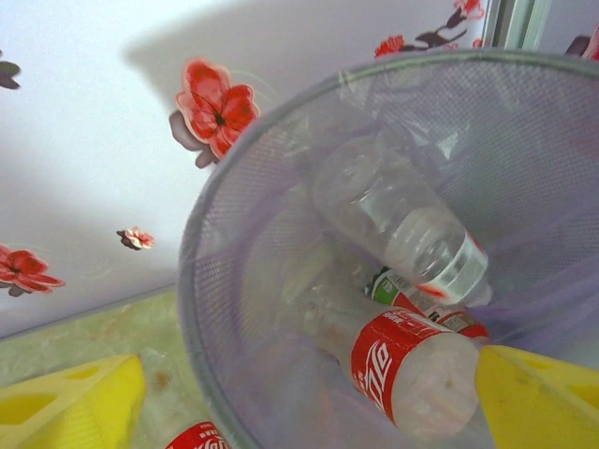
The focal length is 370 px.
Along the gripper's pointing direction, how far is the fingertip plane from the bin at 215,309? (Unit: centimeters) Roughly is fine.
Around 8 centimeters.
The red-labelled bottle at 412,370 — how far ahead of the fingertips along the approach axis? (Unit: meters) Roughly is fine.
Around 0.06 meters.
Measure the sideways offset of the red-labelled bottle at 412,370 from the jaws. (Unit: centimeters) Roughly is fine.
Right: 5 centimeters.
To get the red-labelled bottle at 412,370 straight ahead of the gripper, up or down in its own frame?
Down.
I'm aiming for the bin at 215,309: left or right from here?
Left.
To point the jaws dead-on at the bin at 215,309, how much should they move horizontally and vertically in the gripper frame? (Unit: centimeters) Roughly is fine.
Left: 4 centimeters, then down: 4 centimeters.
